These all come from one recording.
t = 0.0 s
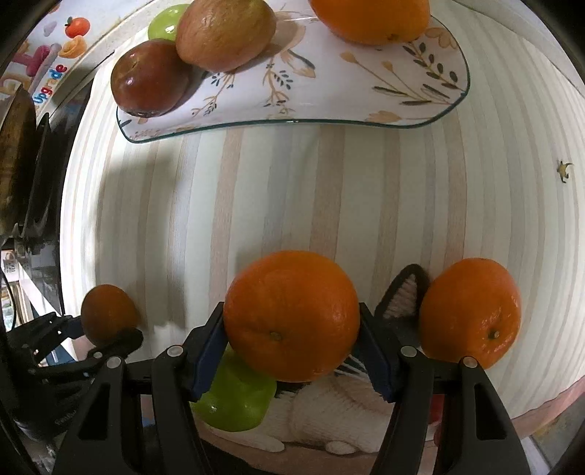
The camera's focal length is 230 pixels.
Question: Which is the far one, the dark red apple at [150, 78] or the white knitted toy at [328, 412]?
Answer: the white knitted toy

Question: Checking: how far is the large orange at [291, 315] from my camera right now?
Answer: approximately 8.4 centimeters

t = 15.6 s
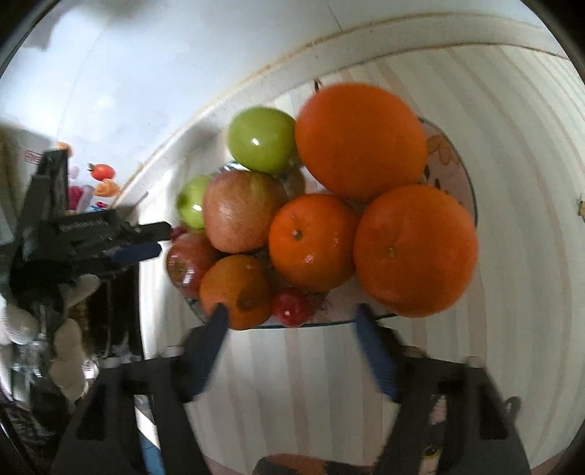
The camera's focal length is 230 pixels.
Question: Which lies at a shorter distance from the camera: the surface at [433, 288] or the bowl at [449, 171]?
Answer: the surface at [433, 288]

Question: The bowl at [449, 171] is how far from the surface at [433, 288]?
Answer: approximately 8.8 centimeters

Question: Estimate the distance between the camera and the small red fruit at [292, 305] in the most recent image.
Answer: approximately 13.5 centimeters

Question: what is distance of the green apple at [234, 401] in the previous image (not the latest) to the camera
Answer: approximately 9.3 centimeters

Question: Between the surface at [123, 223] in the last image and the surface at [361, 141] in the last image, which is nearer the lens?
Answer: the surface at [361, 141] in the last image

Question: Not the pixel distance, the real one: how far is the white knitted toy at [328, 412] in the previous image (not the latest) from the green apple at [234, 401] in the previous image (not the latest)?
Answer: approximately 7.7 centimeters

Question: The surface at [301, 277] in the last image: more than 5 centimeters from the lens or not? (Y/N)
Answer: Y

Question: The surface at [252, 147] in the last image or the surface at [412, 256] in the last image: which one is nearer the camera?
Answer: the surface at [412, 256] in the last image

